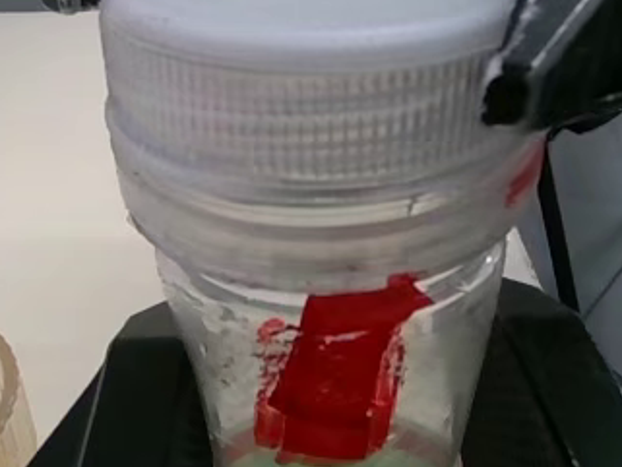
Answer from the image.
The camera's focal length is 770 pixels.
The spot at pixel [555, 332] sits 0.072 m from the camera.
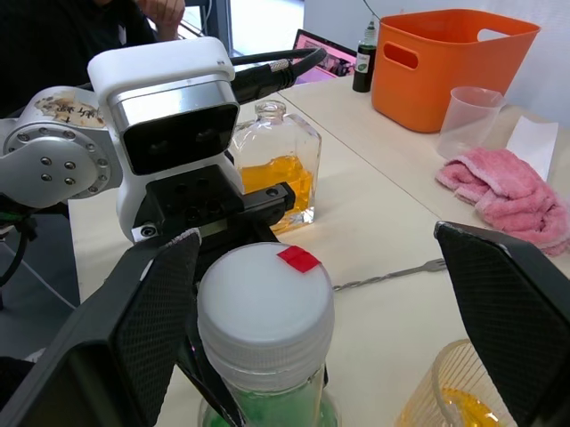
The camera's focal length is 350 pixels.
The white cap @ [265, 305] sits 0.090 m from the camera.
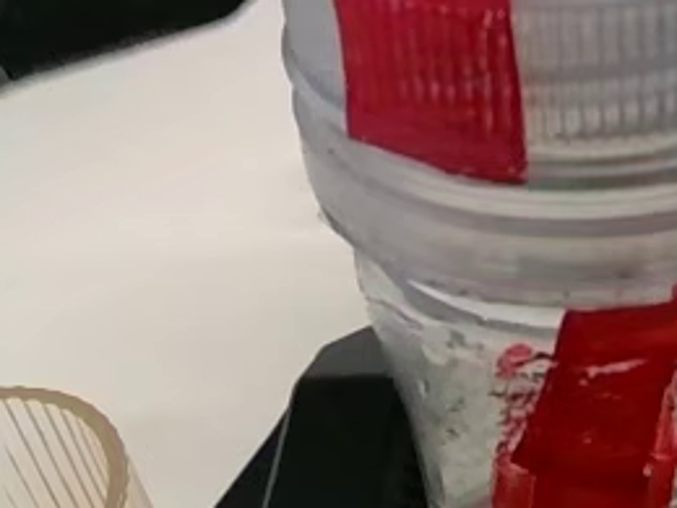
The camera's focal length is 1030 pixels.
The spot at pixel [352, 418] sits 0.074 m from the camera.
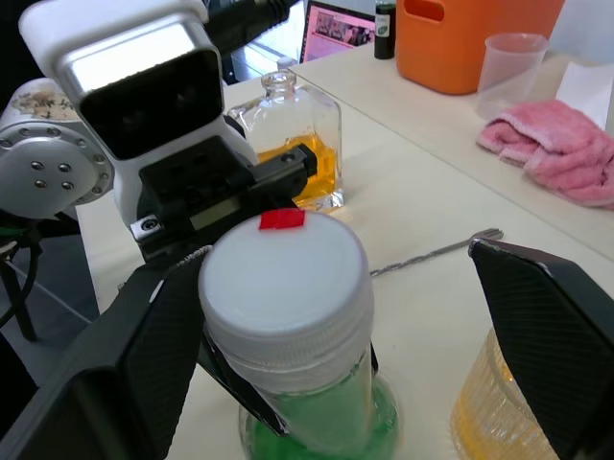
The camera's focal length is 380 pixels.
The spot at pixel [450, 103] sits 0.541 m from the camera.
